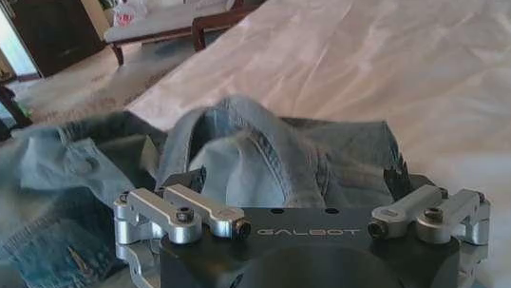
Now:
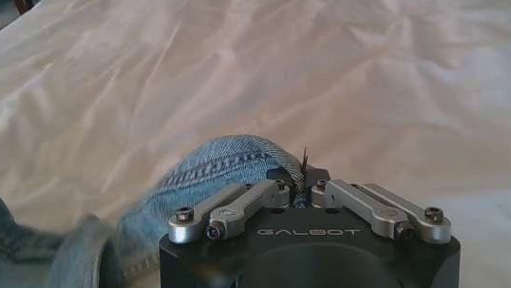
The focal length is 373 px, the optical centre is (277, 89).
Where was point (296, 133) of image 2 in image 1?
[419, 117]
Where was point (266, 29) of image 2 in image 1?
[397, 50]
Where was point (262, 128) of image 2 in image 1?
[392, 114]
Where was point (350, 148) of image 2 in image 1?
[463, 127]
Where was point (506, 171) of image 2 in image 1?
out of view
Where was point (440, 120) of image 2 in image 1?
out of view
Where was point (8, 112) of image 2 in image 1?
[212, 100]
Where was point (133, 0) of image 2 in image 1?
[289, 33]
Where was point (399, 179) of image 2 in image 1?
[501, 146]
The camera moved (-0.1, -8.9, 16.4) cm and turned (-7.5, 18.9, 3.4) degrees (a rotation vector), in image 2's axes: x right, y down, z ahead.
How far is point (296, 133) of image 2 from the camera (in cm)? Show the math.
In image 1: (419, 117)
Lens distortion: small
With the camera's turn undone = (419, 117) rotated by (7.5, -18.9, -3.4) degrees = (289, 63)
Disparity in y = 63 - 133 = -70 px
Pixels from centre = 63 - 89 = -26 px
Depth = (focal length * move down - pixels from centre * move ahead) / disparity = (373 * (-8.9) - (-26) * 16.4) / (-70) = (-3319.7 - (-426.4)) / (-70) = -2893.3 / (-70) = 41.3 cm
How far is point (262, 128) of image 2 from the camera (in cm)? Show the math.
In image 1: (392, 114)
Lens distortion: small
With the camera's turn undone = (392, 114) rotated by (7.5, -18.9, -3.4) degrees = (265, 62)
Disparity in y = 62 - 128 = -66 px
Pixels from centre = 62 - 89 = -27 px
Depth = (focal length * move down - pixels from centre * move ahead) / disparity = (373 * (-8.9) - (-27) * 16.4) / (-66) = (-3319.7 - (-442.8)) / (-66) = -2876.9 / (-66) = 43.6 cm
